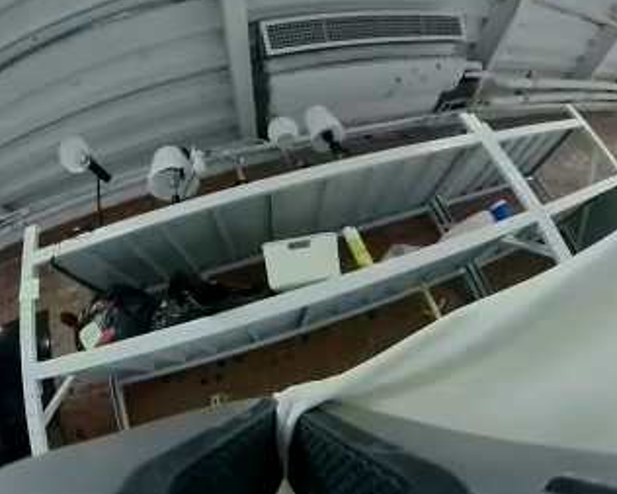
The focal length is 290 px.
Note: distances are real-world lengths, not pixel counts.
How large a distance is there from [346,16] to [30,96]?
67.34 inches

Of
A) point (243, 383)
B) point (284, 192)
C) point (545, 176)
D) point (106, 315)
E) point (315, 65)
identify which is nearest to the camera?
point (106, 315)

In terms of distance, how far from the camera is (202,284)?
795mm

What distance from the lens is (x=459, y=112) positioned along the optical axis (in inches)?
79.35

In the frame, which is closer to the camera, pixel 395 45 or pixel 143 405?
pixel 143 405

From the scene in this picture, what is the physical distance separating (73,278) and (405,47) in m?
2.094

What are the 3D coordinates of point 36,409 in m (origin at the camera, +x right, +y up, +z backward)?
(-0.813, -0.490, -0.601)

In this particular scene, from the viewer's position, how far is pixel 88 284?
1.119 m

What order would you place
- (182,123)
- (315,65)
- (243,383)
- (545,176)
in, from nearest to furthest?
(243,383) → (315,65) → (182,123) → (545,176)

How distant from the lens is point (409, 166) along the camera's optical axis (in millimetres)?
1244

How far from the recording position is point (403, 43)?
1.491 meters

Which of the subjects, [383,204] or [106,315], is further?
[383,204]

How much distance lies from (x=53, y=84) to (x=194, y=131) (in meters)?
0.892

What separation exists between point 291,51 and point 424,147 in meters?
0.769

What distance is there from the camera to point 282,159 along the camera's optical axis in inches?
73.33

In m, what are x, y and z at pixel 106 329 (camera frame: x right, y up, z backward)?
(-0.650, -0.265, -0.803)

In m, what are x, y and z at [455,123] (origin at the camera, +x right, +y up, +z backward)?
(1.149, 0.952, -2.102)

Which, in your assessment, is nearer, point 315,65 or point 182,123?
point 315,65

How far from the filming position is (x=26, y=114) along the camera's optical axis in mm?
1143

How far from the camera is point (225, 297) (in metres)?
0.787

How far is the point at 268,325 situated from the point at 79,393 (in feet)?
3.707

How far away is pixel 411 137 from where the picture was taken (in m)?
2.048

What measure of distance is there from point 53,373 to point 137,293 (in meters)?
0.407
